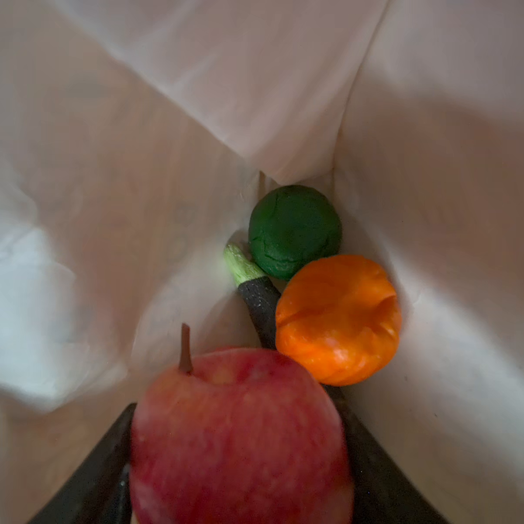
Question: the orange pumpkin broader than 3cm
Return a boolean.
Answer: true

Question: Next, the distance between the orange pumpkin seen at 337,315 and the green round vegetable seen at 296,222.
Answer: 7.0cm

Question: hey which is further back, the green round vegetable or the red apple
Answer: the green round vegetable

